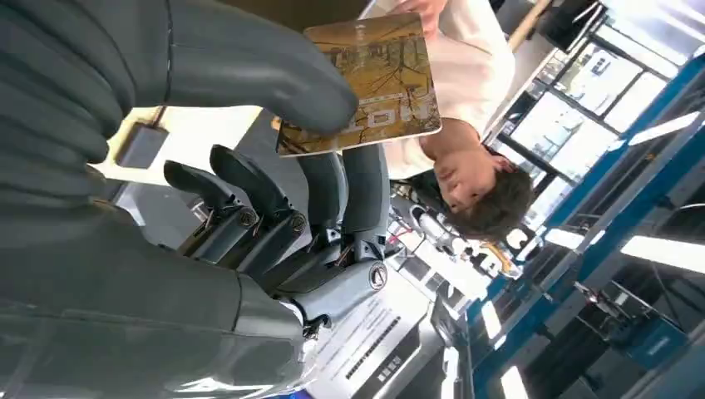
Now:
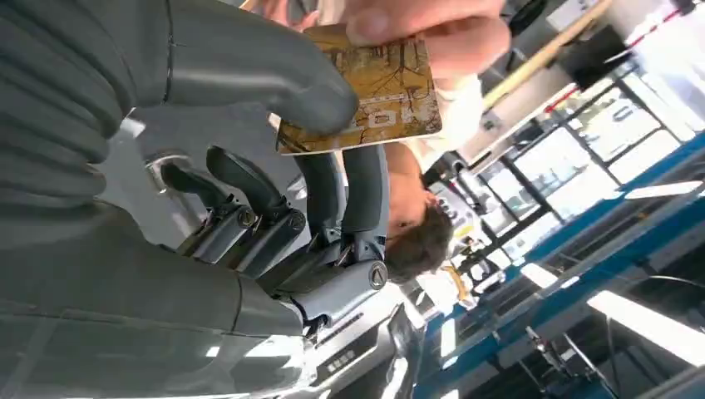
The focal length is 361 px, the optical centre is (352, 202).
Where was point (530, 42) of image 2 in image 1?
[509, 20]
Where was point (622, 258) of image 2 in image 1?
[642, 202]
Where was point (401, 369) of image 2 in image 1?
[453, 359]
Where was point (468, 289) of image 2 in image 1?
[509, 260]
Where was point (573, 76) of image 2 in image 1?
[553, 42]
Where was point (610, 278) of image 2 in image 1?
[636, 223]
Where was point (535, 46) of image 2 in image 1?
[515, 22]
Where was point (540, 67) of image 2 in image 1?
[522, 40]
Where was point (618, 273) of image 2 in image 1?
[642, 218]
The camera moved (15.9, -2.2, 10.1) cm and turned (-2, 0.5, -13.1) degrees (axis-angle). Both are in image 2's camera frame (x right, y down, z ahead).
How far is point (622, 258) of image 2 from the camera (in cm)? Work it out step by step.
Same point in image 1: (642, 202)
Lens distortion: small
Corrected for the turn = (642, 202) rotated by (2, -0.5, 13.1) degrees = (630, 254)
Shift in x = 630 − 622 = 8 px, too small to triangulate
Estimated depth ≈ 349.4 cm
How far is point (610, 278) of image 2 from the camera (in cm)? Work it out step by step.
Same point in image 1: (636, 223)
Lens distortion: small
Corrected for the turn = (636, 223) rotated by (2, -0.5, 13.1) degrees = (619, 273)
Shift in x = 619 − 610 = 9 px, too small to triangulate
Estimated depth ≈ 353.9 cm
